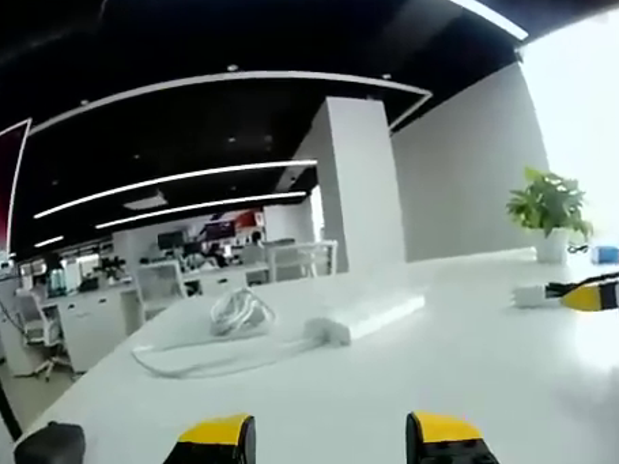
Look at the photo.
Input: how far away is the surface at <374, 215> from the camera in this shot
Output: The depth is 10.1 feet.
Input: From this vantage point, how far off is the surface at <498, 225>?
Output: 8.2 feet.
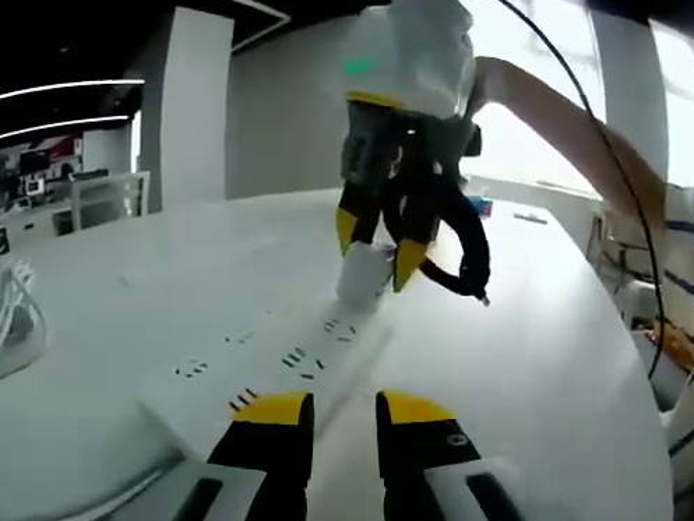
Input: how far away is the surface at <250, 84> from the camera in this shot
Output: The depth is 10.1 feet.
Input: From this vantage point, how far off is the surface at <548, 415>?
Output: 0.5 feet.
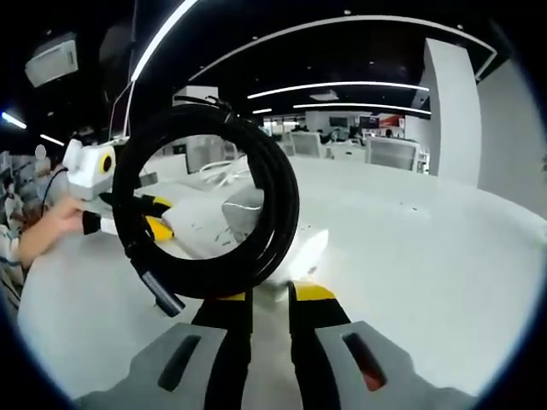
Input: how far away is the surface at <312, 94> from the camera in this shot
Output: The depth is 14.6 feet.
Input: From this vantage point, how far off is the surface at <145, 291>?
Output: 0.4 feet.
